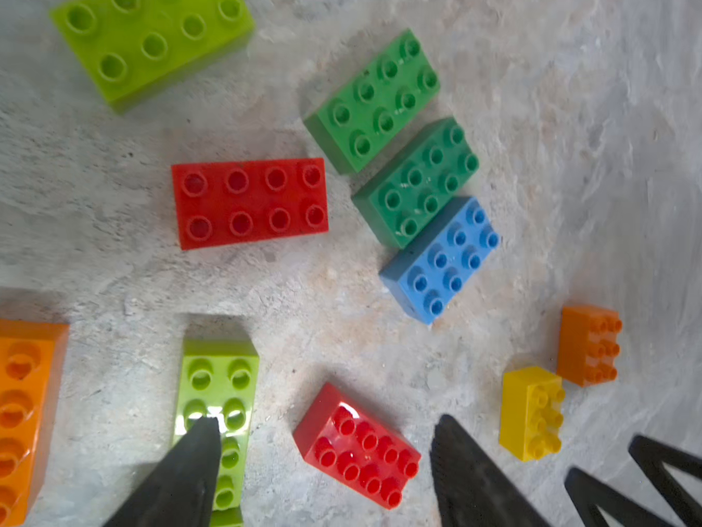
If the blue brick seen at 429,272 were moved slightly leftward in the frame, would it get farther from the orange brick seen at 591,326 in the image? yes
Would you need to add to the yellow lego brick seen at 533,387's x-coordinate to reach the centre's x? no
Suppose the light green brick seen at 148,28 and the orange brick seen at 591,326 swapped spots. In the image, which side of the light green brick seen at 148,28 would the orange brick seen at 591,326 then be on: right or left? left
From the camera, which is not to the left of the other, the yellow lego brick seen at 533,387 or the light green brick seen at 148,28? the yellow lego brick
